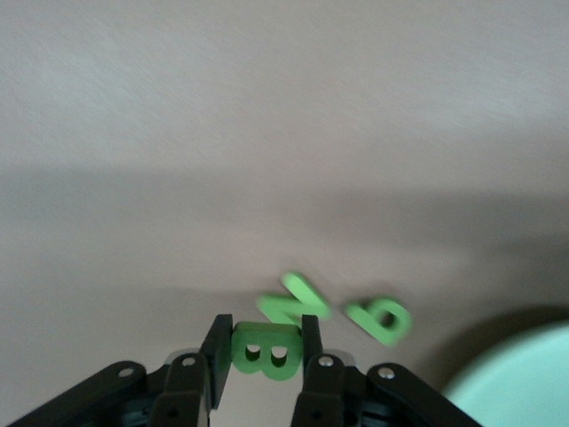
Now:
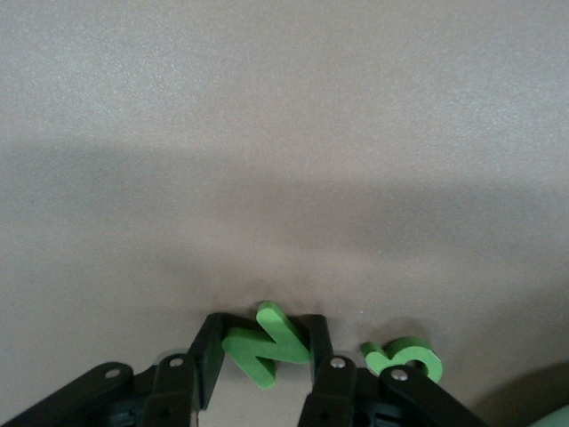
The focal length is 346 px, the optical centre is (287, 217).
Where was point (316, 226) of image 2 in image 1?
[308, 210]
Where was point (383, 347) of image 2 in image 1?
[363, 304]
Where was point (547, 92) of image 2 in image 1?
[478, 103]
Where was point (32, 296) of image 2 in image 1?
[91, 271]
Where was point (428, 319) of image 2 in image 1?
[399, 281]
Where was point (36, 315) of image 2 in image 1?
[95, 286]
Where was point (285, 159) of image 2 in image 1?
[284, 160]
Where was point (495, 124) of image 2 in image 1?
[441, 128]
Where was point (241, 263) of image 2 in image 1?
[252, 240]
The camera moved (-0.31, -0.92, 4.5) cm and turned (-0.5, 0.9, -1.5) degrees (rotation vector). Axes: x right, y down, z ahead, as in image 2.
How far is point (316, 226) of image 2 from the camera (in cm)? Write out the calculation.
In image 1: (308, 210)
Lens distortion: small
With the camera's turn undone = (308, 210) rotated by (0.5, -0.9, 1.5) degrees = (303, 207)
Parallax in y = 207 - 226 = -19 px
Pixels from centre = 207 - 217 = -10 px
Depth = (focal length · move down - pixels from centre · move ahead) / parallax = (346 · (-0.92) - (-10) · 4.5) / (-19) = (-318.32 - (-45)) / (-19) = -273.32 / (-19) = 14.4 cm
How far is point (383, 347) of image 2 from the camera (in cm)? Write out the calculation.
In image 1: (363, 304)
Lens distortion: small
With the camera's turn undone = (363, 304) rotated by (0.5, -0.9, 1.5) degrees = (355, 302)
Parallax in y = 302 - 347 = -45 px
Pixels from centre = 302 - 217 = 85 px
Depth = (focal length · move down - pixels from centre · move ahead) / parallax = (346 · (-0.92) - 85 · 4.5) / (-45) = (-318.32 - 382.5) / (-45) = -700.82 / (-45) = 15.6 cm
